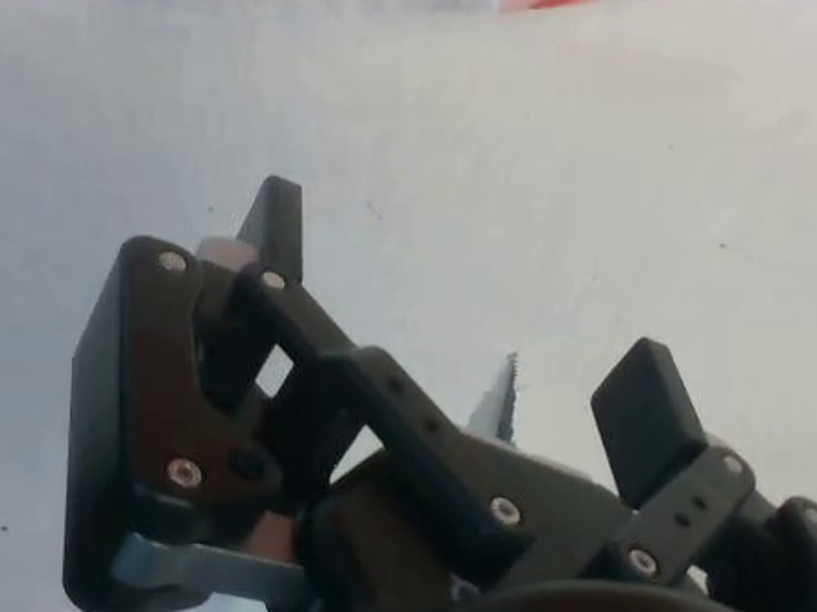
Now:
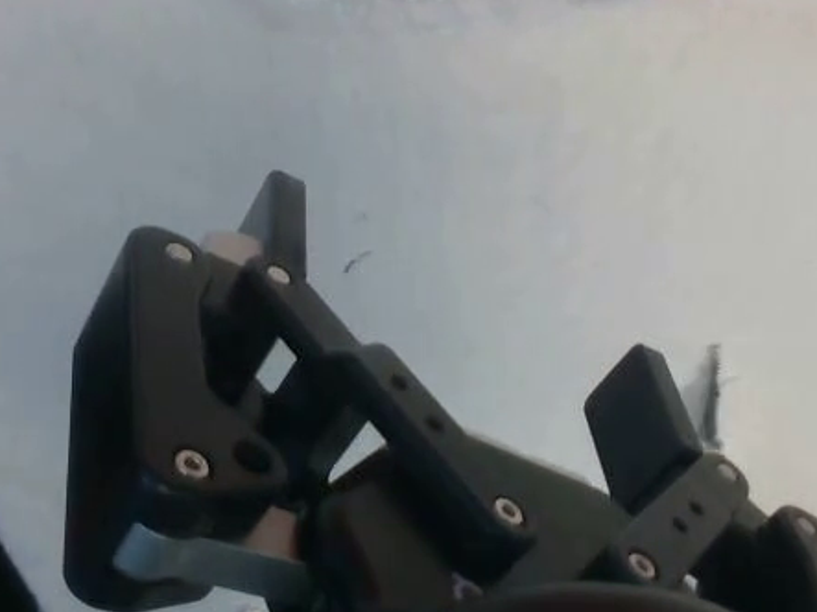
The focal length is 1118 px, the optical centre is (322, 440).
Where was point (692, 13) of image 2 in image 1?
[513, 48]
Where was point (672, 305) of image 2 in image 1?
[479, 316]
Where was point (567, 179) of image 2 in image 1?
[397, 191]
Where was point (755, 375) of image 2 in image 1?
[545, 386]
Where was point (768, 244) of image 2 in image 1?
[562, 264]
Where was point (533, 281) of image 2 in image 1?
[361, 286]
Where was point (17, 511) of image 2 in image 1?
out of view
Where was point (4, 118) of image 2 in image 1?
out of view
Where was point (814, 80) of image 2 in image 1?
[608, 117]
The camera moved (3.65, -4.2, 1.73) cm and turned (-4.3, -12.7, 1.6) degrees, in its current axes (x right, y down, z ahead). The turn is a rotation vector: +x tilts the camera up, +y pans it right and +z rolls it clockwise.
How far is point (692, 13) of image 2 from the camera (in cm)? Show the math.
Same point in image 1: (513, 48)
Lens distortion: small
Without the rotation = (513, 48) rotated by (4.3, 12.7, -1.6) degrees = (780, -89)
Disparity in y = -89 − 13 = -102 px
Pixels from centre = -89 − 440 = -529 px
Depth = (focal length × move down − pixels from centre × move ahead) / disparity = (1118 × (-4.2) − (-529) × 1.73) / (-102) = (-4695.6 − (-915.17)) / (-102) = -3780.43 / (-102) = 37.1 cm
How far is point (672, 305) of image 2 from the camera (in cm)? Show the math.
Same point in image 1: (479, 316)
Lens distortion: small
Without the rotation = (479, 316) rotated by (4.3, 12.7, -1.6) degrees = (743, 212)
Disparity in y = 212 − 305 = -93 px
Pixels from centre = 212 − 440 = -228 px
Depth = (focal length × move down − pixels from centre × move ahead) / disparity = (1118 × (-4.2) − (-228) × 1.73) / (-93) = (-4695.6 − (-394.44)) / (-93) = -4301.16 / (-93) = 46.2 cm
